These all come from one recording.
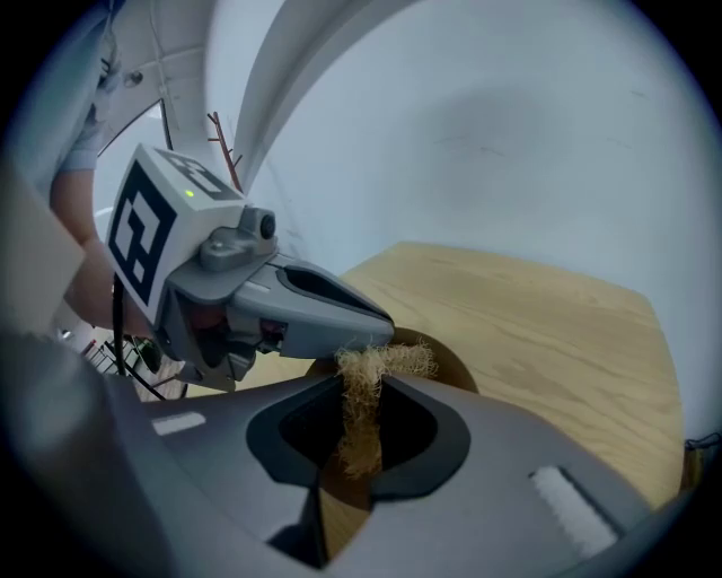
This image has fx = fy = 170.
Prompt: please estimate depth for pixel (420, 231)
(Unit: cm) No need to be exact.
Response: roughly 42 cm

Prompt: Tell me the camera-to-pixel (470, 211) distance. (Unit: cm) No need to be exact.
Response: roughly 30 cm

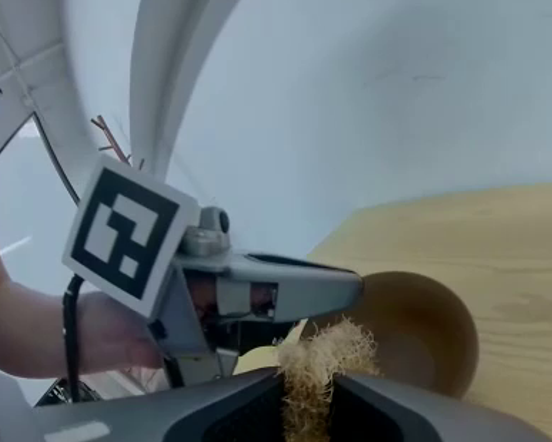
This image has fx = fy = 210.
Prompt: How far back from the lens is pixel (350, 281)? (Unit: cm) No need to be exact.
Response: roughly 14 cm

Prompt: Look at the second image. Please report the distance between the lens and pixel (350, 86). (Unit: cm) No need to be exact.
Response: roughly 36 cm

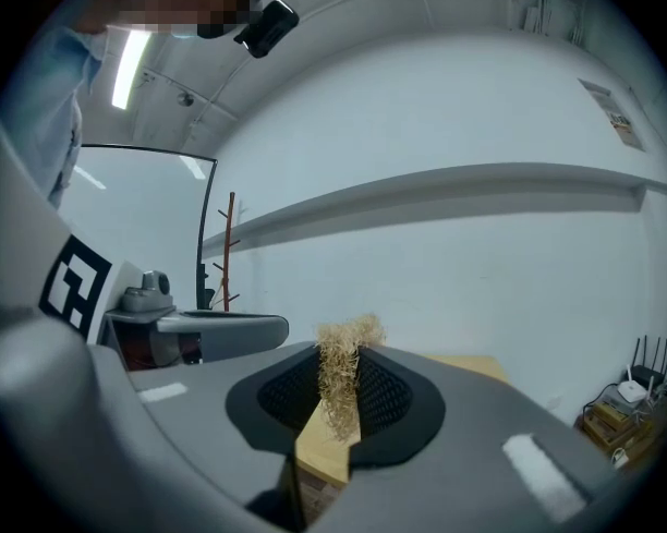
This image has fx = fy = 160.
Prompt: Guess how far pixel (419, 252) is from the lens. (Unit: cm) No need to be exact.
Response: roughly 65 cm

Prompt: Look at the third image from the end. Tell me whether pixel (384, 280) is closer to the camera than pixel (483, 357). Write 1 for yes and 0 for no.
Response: 0

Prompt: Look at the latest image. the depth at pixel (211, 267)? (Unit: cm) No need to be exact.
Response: roughly 166 cm

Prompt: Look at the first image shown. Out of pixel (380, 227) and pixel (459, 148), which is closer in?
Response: pixel (459, 148)

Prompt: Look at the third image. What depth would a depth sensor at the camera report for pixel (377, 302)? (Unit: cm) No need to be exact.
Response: roughly 73 cm

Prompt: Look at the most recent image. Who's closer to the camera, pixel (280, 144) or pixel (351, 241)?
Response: pixel (351, 241)

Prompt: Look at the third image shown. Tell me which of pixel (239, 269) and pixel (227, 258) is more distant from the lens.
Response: pixel (239, 269)

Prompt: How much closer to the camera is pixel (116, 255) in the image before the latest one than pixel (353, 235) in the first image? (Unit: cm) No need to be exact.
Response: 55 cm

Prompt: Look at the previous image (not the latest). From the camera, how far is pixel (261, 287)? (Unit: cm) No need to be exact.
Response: roughly 12 cm

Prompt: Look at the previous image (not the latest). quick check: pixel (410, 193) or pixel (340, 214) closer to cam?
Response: pixel (410, 193)

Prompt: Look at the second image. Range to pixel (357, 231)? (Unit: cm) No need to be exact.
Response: roughly 39 cm

